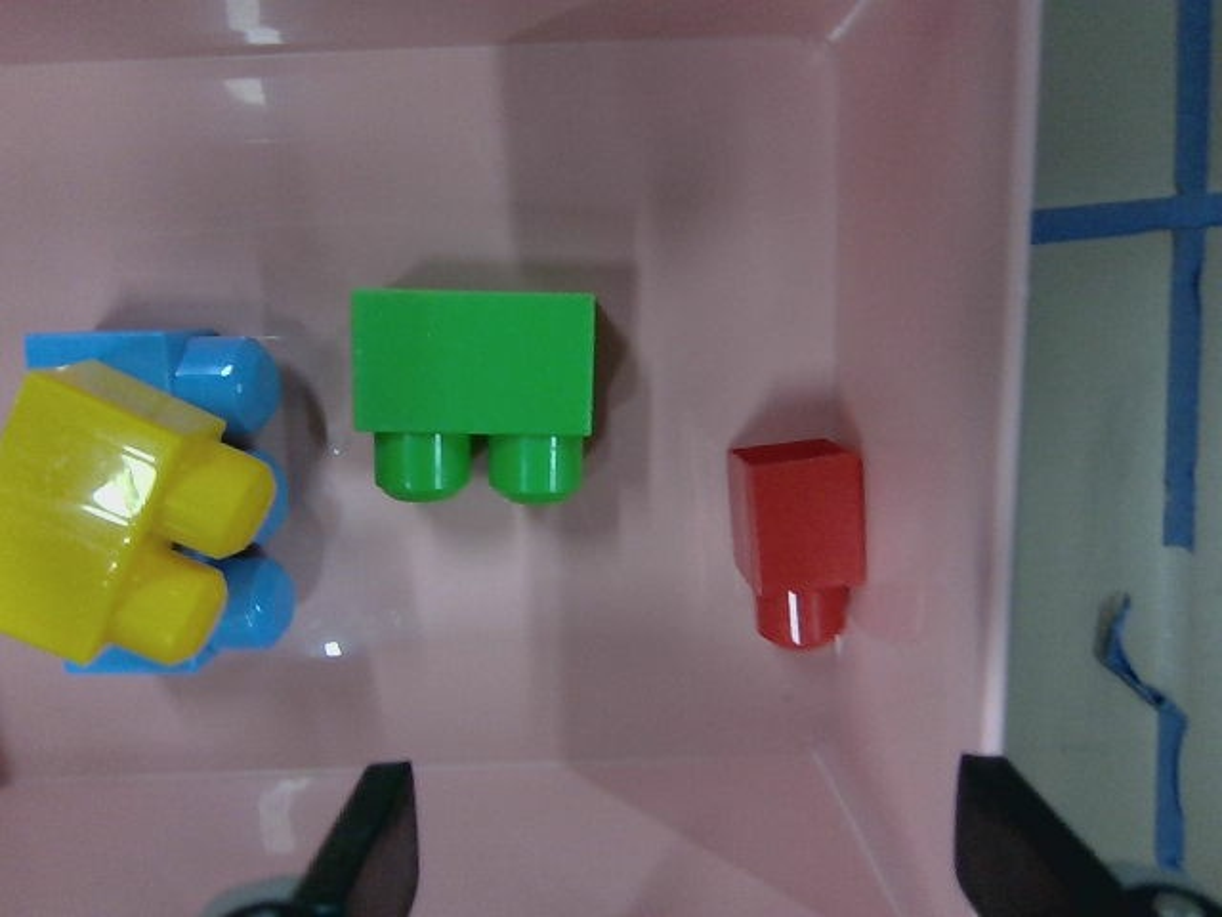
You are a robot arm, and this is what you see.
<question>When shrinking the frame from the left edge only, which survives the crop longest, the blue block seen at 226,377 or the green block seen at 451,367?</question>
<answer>the green block</answer>
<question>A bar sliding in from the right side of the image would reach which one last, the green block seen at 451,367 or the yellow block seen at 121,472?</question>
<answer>the yellow block</answer>
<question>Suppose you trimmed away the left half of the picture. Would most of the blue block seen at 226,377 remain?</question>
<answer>no</answer>
